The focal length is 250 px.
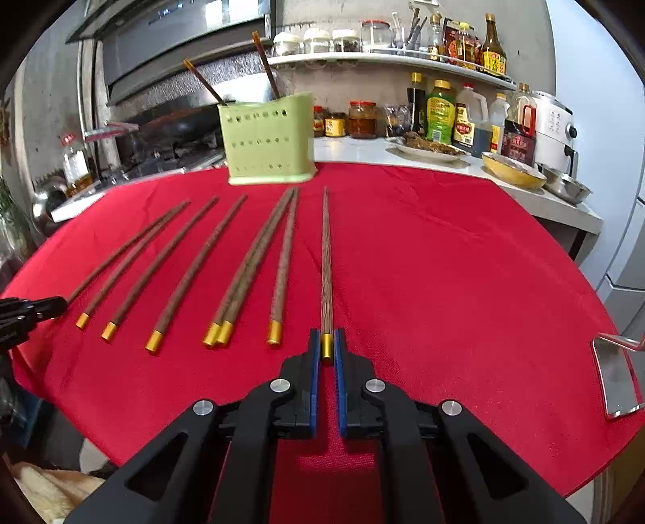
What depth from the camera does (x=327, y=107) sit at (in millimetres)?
724

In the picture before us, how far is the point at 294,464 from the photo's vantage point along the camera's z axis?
86mm

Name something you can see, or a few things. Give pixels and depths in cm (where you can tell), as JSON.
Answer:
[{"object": "white appliance", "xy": [552, 129]}, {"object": "yellow bowl", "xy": [512, 169], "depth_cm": 39.2}]

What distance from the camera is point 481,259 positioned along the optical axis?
198mm

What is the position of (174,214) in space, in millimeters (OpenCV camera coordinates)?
(-209, -85, 291)

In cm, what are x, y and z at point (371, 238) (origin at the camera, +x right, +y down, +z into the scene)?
(4.2, -3.3, 22.4)

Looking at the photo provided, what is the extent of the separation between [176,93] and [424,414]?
1209 mm

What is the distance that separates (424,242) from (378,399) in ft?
0.608

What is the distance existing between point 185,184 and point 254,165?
0.573 ft

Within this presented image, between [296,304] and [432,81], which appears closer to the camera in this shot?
[296,304]

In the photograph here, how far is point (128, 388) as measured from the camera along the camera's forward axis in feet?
0.349

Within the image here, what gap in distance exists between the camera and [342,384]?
0.247 feet

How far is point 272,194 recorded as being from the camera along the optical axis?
0.319m

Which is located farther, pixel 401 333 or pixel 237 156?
pixel 237 156

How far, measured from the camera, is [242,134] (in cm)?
31.4

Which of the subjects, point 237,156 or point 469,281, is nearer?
point 469,281

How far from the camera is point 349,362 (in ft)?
0.289

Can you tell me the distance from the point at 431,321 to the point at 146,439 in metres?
0.187
